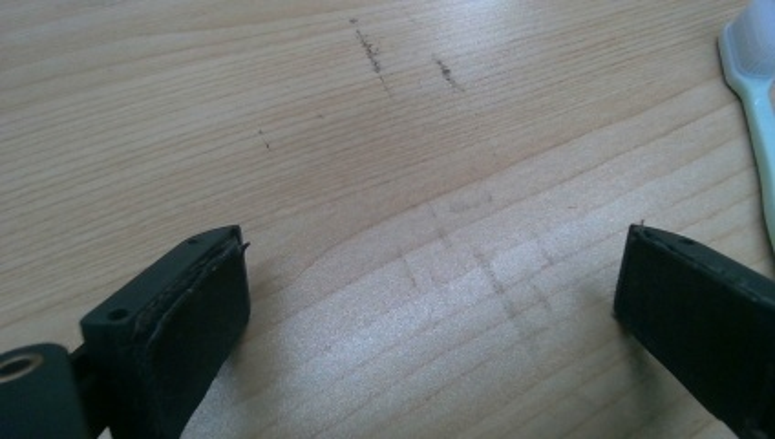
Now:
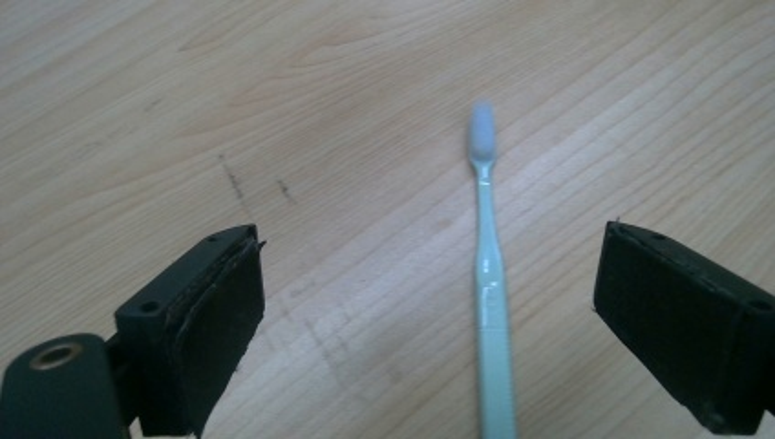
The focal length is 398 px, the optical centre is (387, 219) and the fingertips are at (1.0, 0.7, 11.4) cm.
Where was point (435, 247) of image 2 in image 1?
[688, 182]
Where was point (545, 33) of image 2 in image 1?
out of view
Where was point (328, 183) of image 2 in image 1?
[511, 75]
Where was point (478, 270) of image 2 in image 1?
out of view
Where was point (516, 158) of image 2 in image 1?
out of view
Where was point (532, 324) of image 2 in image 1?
out of view
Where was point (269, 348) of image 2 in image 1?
[410, 283]
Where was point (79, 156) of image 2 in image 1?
out of view
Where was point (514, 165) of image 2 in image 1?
out of view
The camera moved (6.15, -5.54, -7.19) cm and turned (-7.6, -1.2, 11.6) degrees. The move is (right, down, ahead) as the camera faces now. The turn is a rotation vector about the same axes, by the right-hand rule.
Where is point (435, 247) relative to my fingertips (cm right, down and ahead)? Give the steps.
Match in image 1: (688, 182)
Lens distortion: small
Corrected for the turn = (688, 182) rotated by (7.6, 1.2, -11.6) degrees = (692, 63)
Shift in x = 692 − 435 = 257 px
Pixels from centre = 692 − 387 = 305 px
Depth = (focal length × move right − pixels from centre × move ahead) ÷ shift = (398 × 6.15 − 305 × (-7.19)) ÷ 257 = (2447.7 − (-2192.95)) ÷ 257 = 4640.65 ÷ 257 = 18.1 cm
Right of the camera = (x − centre x) × depth ÷ focal length = (435 − 387) × 18.1 ÷ 398 = 2.2 cm
Down from the camera = (y − centre y) × depth ÷ focal length = (247 − 219) × 18.1 ÷ 398 = 1.3 cm
Offset = (right, down, depth) − fingertips = (2.2, 1.3, 18.1) − (1.0, 0.7, 11.4) = (1.2, 0.6, 6.7) cm
Between the fingers? no
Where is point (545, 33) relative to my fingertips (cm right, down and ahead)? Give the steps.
Match in image 1: out of view, so can't triangulate
Estimated depth ≈ 20.9 cm
Right of the camera = (x − centre x) × depth ÷ focal length = (545 − 387) × 20.9 ÷ 398 = 8.3 cm
Down from the camera = (y − centre y) × depth ÷ focal length = (33 − 219) × 20.9 ÷ 398 = -9.8 cm
Offset = (right, down, depth) − fingertips = (8.3, -9.8, 20.9) − (1.0, 0.7, 11.4) = (7.3, -10.5, 9.5) cm
Between the fingers? no
